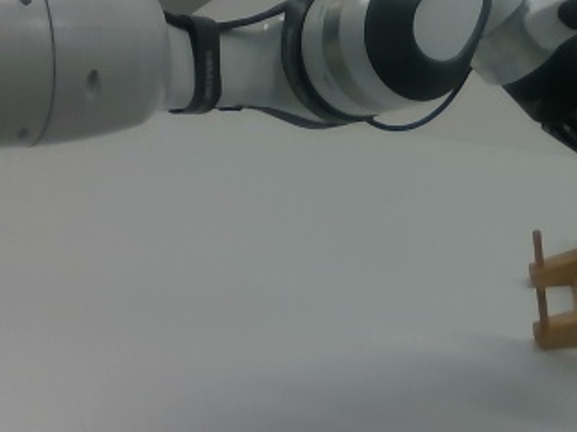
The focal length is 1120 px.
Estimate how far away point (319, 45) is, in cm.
76.0
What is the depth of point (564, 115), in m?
0.86
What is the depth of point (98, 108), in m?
0.60
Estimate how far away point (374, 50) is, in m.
0.72
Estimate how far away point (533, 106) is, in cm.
86.0
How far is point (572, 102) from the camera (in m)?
0.85
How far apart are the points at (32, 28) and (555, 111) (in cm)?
41.7
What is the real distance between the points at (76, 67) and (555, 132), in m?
0.47
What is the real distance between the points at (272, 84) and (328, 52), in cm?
6.7
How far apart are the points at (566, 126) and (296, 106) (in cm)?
22.6
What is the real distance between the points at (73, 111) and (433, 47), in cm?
24.4
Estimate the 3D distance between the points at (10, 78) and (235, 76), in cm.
23.0
